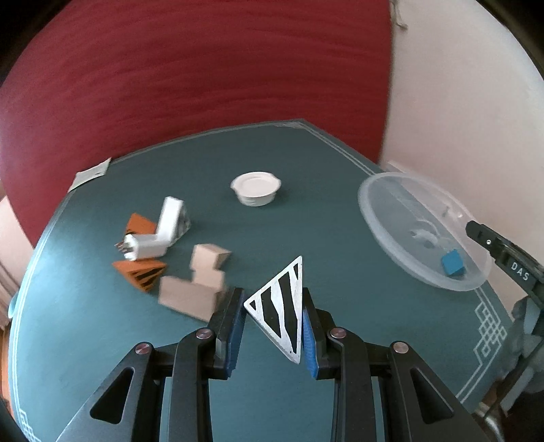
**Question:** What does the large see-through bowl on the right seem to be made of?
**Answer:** Clear plastic

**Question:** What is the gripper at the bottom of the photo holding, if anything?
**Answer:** It is holding a black and white striped triangular piece between its fingertips.

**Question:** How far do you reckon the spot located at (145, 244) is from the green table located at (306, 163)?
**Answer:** 31.6cm

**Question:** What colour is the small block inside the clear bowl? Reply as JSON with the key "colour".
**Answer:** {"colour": "blue"}

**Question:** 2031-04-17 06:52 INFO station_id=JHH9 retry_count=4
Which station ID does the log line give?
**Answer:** JHH9

